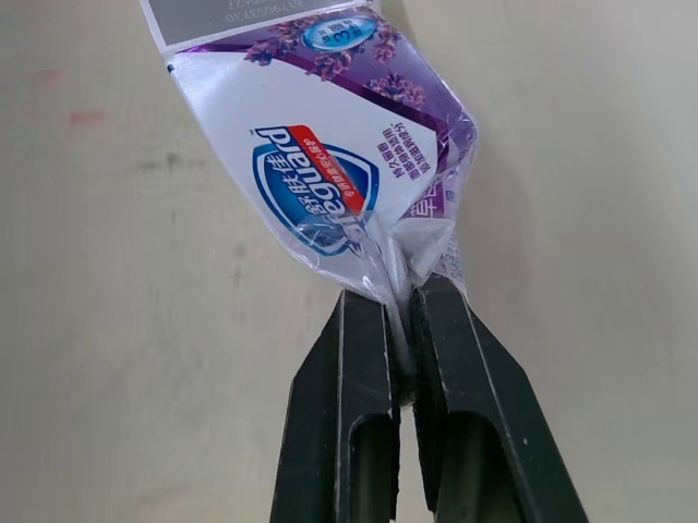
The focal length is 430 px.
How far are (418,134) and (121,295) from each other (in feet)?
0.328

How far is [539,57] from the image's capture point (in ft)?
0.575

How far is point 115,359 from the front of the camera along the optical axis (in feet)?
0.409

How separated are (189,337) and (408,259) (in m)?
0.077

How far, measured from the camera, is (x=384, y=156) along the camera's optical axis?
0.363ft

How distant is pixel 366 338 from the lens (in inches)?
2.72

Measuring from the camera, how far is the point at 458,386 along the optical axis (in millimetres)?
62

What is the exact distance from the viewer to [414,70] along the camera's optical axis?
0.124 metres

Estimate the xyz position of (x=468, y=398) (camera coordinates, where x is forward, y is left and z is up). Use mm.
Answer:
(60, -17, -19)

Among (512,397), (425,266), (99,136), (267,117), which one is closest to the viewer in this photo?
(512,397)

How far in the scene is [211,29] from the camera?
12.4cm

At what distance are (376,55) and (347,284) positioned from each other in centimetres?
7.6

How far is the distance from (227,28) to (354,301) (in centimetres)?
9.5

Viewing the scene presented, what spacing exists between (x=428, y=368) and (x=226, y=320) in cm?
8.3

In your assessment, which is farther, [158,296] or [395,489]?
[158,296]

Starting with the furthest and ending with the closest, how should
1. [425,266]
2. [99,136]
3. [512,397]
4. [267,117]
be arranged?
[99,136] > [267,117] > [425,266] > [512,397]

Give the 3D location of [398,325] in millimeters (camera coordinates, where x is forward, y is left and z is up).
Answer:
(78, -9, -12)

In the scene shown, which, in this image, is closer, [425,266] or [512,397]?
[512,397]

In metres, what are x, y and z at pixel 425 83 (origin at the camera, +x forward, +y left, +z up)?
(0.123, -0.022, 0.052)

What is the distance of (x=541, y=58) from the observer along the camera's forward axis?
17.5 centimetres

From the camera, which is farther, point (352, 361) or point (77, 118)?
point (77, 118)

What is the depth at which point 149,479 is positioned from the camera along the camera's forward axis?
11.9 cm

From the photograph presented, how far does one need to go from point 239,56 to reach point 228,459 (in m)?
0.115
